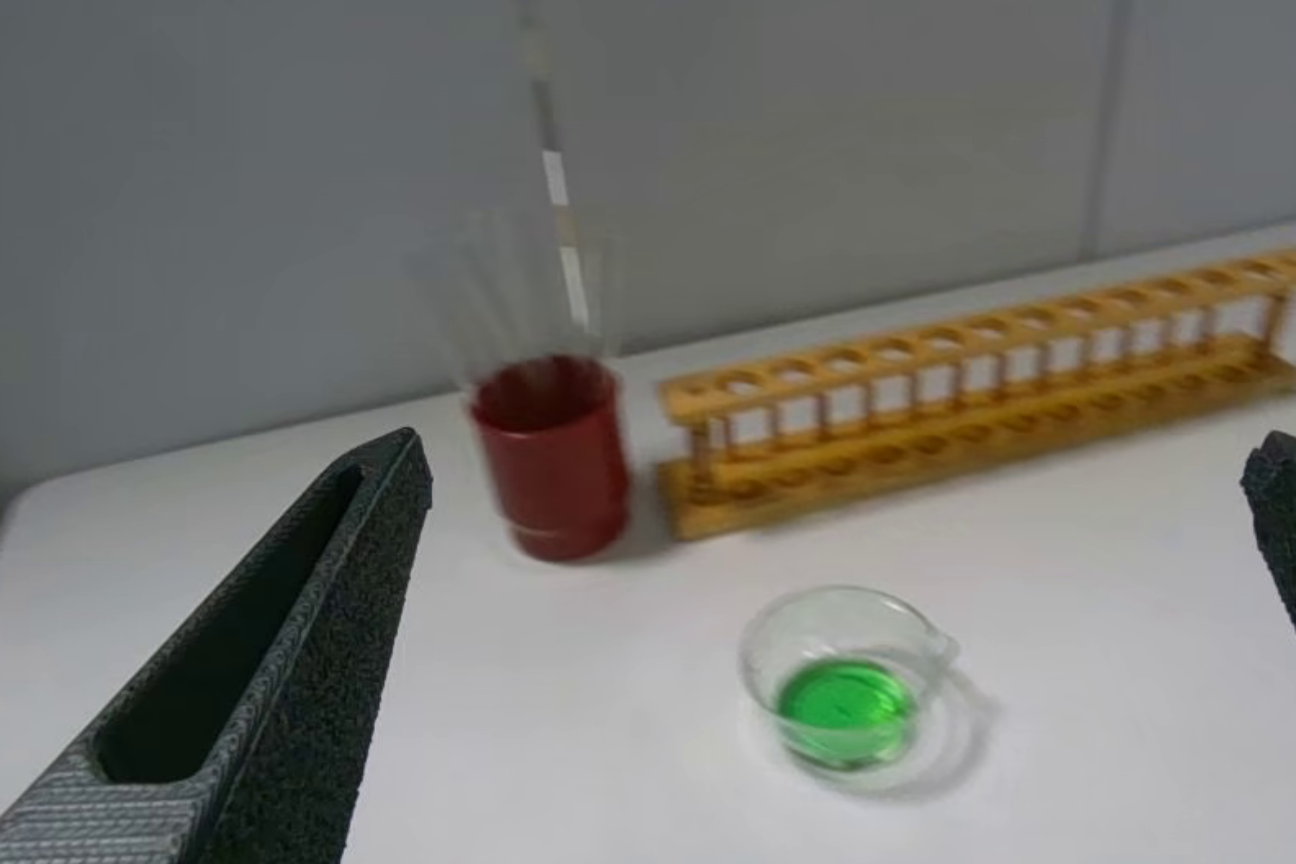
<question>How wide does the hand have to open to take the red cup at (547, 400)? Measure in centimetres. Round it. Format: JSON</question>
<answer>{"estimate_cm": 7}</answer>
